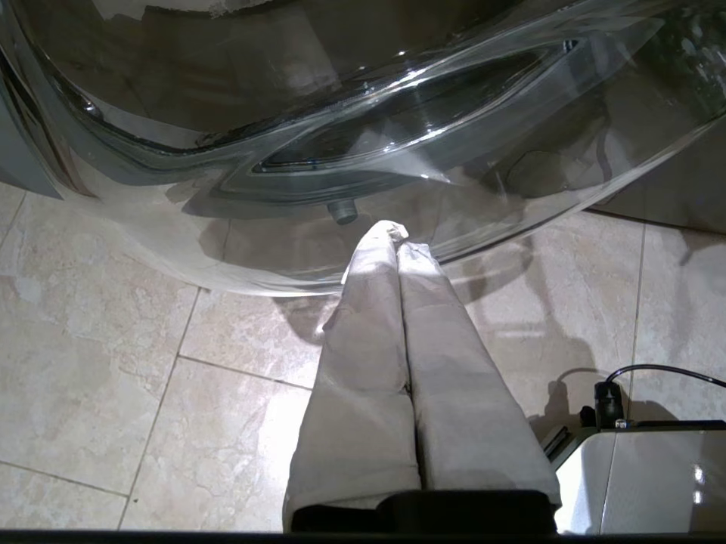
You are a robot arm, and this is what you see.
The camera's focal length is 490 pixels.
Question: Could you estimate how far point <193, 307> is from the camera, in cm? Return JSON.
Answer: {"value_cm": 75.2}

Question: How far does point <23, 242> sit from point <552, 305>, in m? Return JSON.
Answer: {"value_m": 0.843}

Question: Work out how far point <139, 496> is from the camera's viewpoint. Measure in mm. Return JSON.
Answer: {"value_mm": 671}

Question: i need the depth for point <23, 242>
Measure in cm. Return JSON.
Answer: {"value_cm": 77.8}

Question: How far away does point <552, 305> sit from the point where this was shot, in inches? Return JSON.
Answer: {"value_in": 30.1}

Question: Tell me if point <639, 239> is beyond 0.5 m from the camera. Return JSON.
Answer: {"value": true}

